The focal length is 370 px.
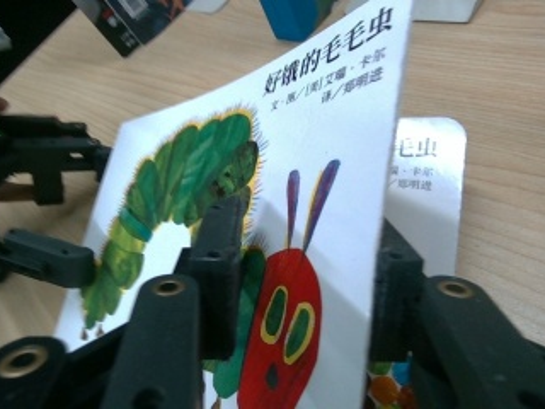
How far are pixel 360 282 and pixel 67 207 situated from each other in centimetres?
26.8

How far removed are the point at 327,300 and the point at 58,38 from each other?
0.542m

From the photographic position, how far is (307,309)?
3.73 inches

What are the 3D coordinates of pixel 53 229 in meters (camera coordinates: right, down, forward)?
(-0.164, 0.018, 0.269)

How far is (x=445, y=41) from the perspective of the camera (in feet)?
0.689

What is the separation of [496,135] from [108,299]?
0.654 feet

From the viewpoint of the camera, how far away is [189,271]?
7.2cm

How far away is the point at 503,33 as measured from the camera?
197 millimetres

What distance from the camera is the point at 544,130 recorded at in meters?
0.163

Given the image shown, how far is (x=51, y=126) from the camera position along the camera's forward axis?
233 millimetres

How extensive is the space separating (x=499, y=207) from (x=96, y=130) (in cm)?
30.0

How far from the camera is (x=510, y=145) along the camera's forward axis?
165mm

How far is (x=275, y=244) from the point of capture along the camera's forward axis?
11.0 centimetres

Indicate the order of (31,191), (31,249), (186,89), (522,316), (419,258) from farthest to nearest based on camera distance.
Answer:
(186,89) → (31,191) → (31,249) → (522,316) → (419,258)

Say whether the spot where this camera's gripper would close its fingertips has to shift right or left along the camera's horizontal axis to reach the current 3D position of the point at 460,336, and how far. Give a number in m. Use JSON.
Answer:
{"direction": "right", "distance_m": 0.025}

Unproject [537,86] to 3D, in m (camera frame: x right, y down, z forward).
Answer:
(0.121, -0.054, 0.174)

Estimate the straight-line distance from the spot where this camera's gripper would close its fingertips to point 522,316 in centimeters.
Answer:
9.1

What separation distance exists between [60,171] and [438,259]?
0.747 ft

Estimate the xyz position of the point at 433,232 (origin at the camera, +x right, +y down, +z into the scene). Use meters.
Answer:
(0.066, 0.011, 0.154)

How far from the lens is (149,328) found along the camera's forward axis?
0.184 ft

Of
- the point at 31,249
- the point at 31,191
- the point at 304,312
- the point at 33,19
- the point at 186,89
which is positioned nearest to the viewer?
the point at 304,312

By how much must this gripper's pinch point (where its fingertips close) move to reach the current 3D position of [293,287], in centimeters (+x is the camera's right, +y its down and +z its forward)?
(0.2, 1.6, -1.3)

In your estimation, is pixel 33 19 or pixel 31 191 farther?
pixel 33 19

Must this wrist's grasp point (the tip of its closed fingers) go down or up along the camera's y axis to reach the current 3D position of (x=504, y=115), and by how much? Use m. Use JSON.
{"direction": "up", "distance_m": 0.047}

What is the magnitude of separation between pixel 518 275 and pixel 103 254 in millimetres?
193

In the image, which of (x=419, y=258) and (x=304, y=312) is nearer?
(x=419, y=258)

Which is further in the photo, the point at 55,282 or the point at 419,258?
the point at 55,282
